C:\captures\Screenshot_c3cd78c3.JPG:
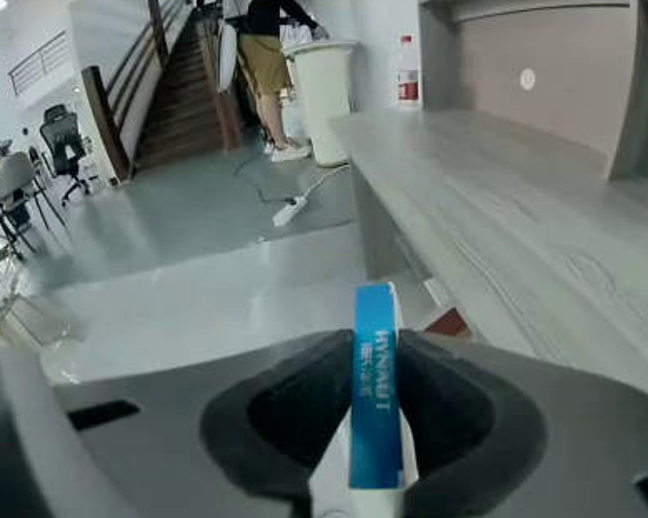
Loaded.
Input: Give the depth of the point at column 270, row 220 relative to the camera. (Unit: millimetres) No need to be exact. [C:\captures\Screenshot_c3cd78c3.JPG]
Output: 1161 mm.
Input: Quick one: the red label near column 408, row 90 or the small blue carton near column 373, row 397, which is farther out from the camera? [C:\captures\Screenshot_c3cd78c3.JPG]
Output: The red label.
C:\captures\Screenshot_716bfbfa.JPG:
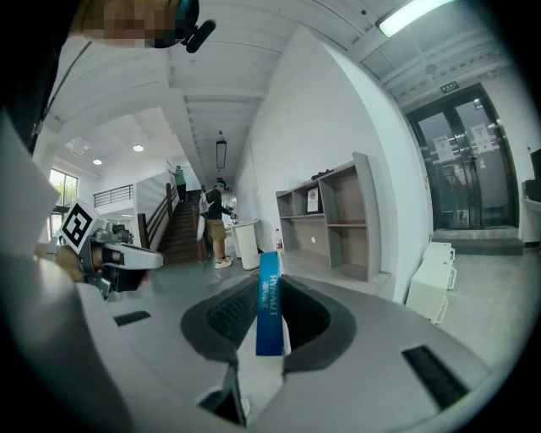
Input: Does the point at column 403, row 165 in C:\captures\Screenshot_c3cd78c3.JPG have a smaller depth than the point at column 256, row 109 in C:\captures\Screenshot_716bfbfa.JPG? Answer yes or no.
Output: Yes.
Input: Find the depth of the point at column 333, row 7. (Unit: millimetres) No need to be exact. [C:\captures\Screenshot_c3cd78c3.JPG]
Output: 1588 mm.
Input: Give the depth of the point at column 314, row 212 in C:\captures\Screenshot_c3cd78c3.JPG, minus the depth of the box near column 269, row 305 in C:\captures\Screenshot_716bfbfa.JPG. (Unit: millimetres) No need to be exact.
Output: 1041 mm.
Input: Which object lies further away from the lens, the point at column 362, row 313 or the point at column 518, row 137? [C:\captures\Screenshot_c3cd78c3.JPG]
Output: The point at column 518, row 137.
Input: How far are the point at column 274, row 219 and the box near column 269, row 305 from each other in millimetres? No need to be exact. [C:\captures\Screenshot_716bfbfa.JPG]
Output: 1631 mm.
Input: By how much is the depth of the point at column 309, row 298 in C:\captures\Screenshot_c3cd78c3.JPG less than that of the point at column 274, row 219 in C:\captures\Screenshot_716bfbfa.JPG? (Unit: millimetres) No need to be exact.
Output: 615 mm.
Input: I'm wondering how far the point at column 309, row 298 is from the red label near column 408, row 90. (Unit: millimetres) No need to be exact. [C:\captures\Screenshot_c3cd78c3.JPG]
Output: 892 mm.
